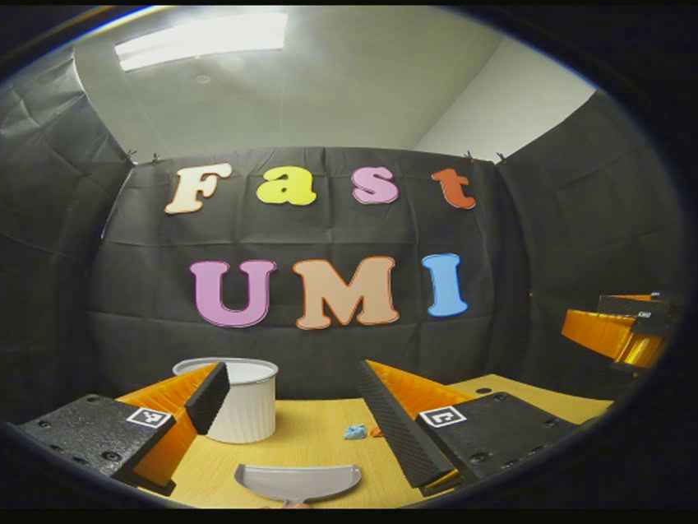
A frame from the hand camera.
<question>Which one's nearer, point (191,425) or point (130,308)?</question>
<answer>Point (191,425)</answer>
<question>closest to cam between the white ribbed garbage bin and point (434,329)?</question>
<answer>The white ribbed garbage bin</answer>
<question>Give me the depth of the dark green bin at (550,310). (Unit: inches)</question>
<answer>Dark green bin not visible</answer>
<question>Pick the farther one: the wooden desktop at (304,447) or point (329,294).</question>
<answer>Point (329,294)</answer>
